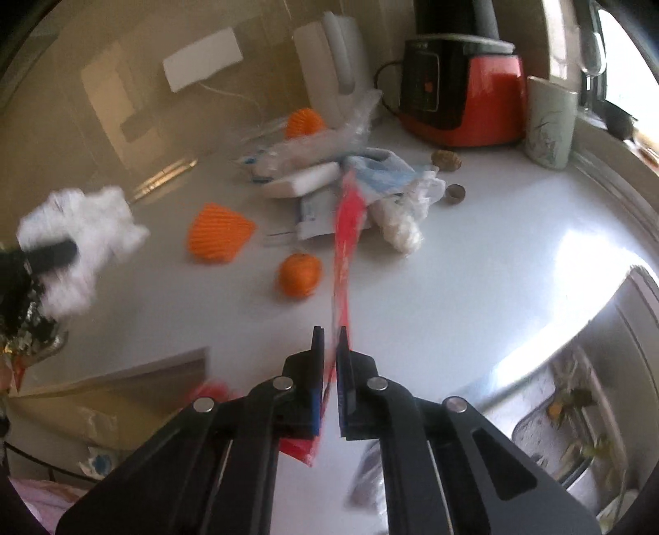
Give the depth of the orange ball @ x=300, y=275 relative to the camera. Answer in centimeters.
19.4 centimeters
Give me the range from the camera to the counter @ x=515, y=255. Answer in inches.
7.3 inches
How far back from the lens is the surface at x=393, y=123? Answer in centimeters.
44.2 centimeters
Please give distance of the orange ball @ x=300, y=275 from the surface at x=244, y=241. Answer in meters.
0.120 meters
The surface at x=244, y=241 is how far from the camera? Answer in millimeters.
279 millimeters
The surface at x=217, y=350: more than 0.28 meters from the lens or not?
Nope
